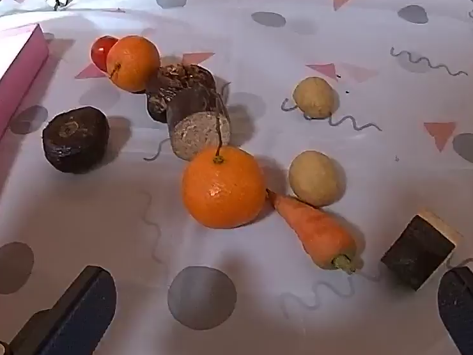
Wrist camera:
Input: Seen from the wrist camera, is moving the carrot at (321, 235) toward the red tomato-like fruit at (98, 52) a move to the right or to the left?
Output: left
Input: Is the width of the carrot at (321, 235) over 4 cm?
Output: nope
Input: Benchmarked against the carrot at (321, 235), is the red tomato-like fruit at (98, 52) farther or closer from the viewer's standpoint?
Output: farther
Input: To reach the red tomato-like fruit at (98, 52), does the pale round fruit at (314, 177) need to go left or right, judging by the image?
Output: left
